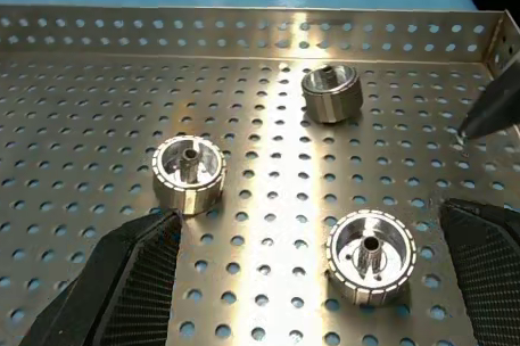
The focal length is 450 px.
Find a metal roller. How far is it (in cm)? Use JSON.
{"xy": [331, 85], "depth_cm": 27.2}
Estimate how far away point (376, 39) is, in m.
0.311
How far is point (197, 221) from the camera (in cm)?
22.1
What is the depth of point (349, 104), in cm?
26.4
